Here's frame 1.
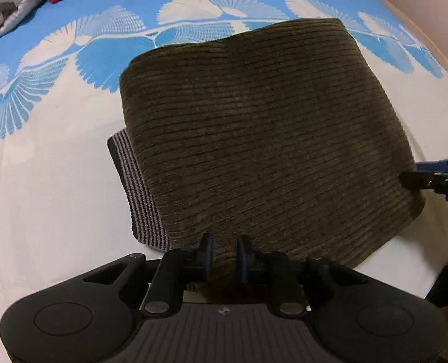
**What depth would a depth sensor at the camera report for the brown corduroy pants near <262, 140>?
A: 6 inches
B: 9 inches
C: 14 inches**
A

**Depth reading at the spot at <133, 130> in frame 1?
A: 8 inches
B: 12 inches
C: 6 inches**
C

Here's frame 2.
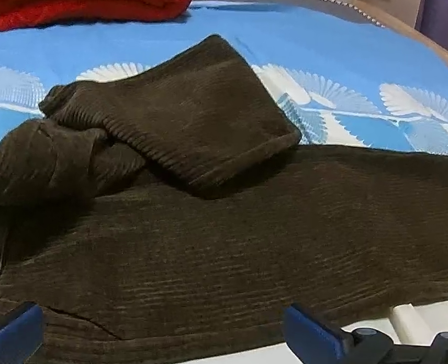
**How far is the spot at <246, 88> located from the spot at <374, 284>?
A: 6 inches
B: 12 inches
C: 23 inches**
B

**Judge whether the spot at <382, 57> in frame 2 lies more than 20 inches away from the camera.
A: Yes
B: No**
A

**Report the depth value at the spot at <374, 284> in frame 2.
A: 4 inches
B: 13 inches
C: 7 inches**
B

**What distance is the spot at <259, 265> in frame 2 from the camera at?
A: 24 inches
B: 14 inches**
B

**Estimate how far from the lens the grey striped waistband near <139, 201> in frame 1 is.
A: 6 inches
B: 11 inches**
A

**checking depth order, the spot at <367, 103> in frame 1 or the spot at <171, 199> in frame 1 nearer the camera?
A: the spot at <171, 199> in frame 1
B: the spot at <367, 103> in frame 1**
A

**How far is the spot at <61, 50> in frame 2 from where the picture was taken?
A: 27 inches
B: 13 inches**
A

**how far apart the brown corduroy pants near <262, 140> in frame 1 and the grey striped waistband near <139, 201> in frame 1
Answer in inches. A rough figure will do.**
4 inches.

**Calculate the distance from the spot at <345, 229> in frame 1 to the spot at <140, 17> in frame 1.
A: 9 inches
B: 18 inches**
B

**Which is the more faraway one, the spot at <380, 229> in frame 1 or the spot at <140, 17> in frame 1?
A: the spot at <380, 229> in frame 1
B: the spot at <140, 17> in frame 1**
B

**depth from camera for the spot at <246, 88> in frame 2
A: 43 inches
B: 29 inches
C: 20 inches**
C

